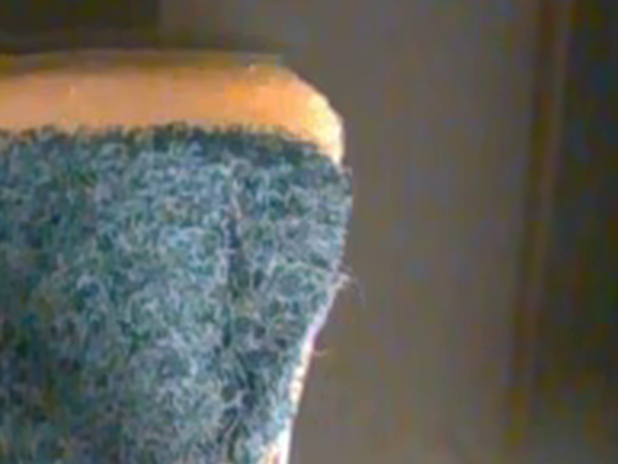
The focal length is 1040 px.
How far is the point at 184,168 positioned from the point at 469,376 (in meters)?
0.05

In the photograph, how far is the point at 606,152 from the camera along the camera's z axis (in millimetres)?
115

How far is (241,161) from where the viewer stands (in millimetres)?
77

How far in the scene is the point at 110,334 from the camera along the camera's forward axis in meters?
0.08

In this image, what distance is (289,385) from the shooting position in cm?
8.6

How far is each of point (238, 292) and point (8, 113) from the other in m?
0.02

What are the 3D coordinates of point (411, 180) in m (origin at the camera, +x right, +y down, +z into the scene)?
(0.010, -0.005, 0.110)

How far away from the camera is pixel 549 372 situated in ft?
0.39

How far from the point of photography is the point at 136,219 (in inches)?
3.00

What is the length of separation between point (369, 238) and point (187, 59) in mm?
27

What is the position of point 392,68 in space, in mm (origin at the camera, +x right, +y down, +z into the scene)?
(7, -16, 106)

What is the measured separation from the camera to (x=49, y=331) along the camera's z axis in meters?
0.08

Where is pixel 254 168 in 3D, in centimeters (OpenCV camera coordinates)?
(-0.4, -0.5, 7.8)

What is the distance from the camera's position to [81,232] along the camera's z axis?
76mm

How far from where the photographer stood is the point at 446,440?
0.391 feet

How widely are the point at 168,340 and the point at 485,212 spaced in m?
0.04

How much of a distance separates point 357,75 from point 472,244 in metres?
0.02
